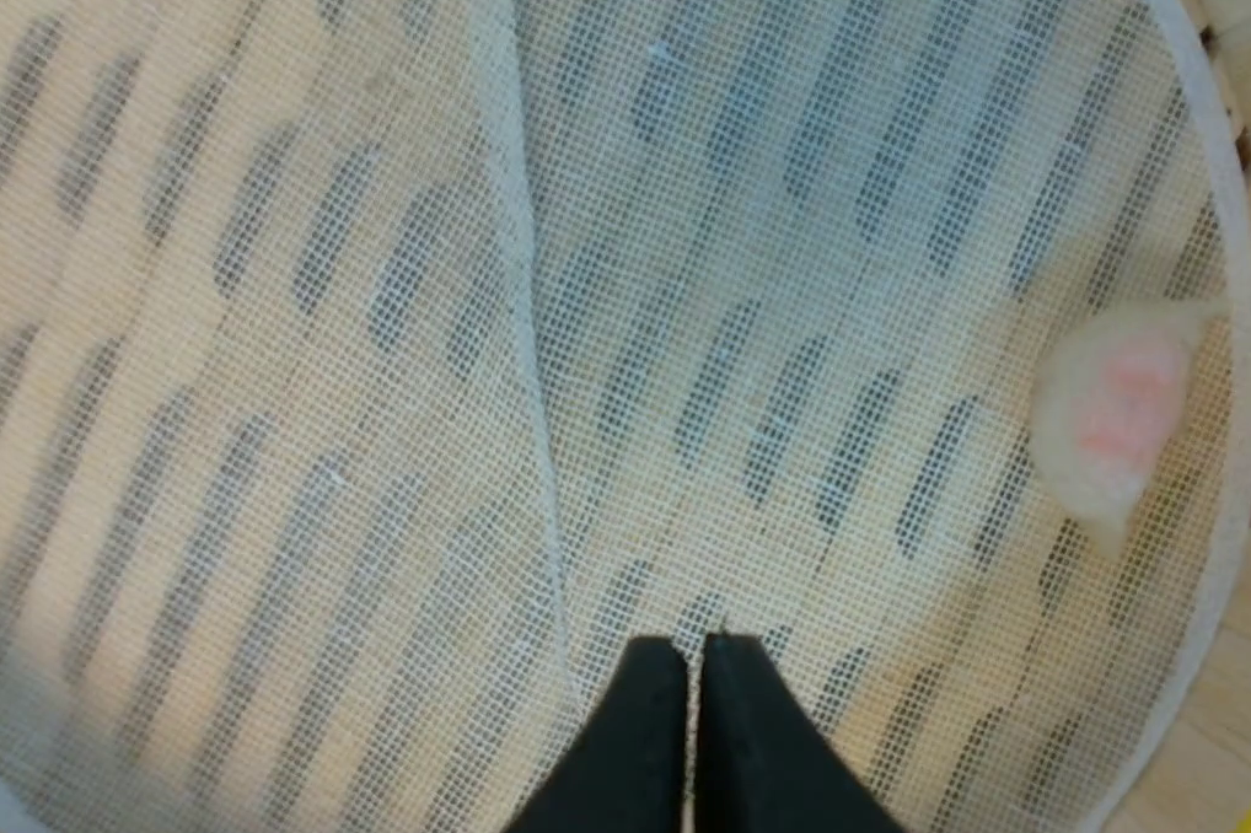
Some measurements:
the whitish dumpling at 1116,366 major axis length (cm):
3.7
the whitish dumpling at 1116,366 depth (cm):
18.4
